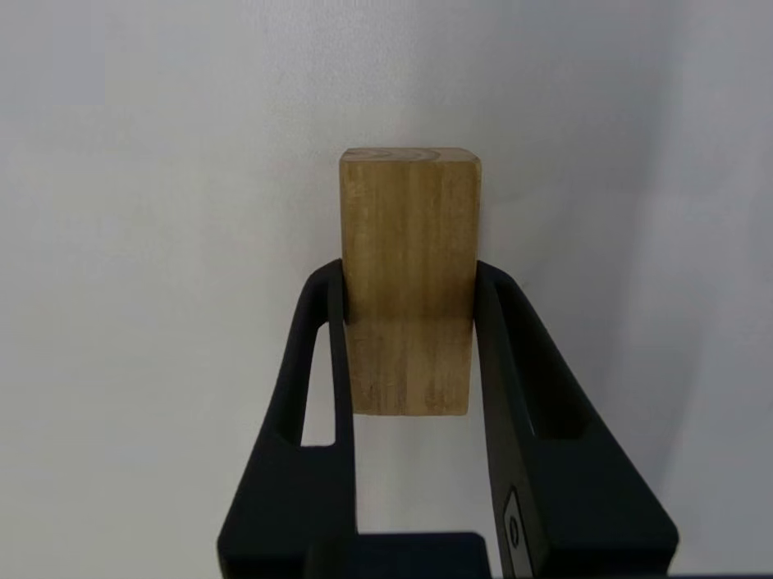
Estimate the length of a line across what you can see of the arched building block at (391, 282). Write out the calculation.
Actual size ≈ 2.8 cm
Opposite edges: (345, 282), (474, 282)
Apparent size = 474 − 345 = 129 px
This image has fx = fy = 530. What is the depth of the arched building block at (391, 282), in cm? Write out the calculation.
Depth = focal length × actual size ÷ apparent size = 530 × 2.8 ÷ 129 = 11.5 cm
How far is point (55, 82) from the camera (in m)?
0.14
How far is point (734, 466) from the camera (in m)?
0.15
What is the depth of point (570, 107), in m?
0.13
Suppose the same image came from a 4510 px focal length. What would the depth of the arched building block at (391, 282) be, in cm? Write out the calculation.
Depth = focal length × actual size ÷ apparent size = 4510 × 2.8 ÷ 129 = 97.9 cm
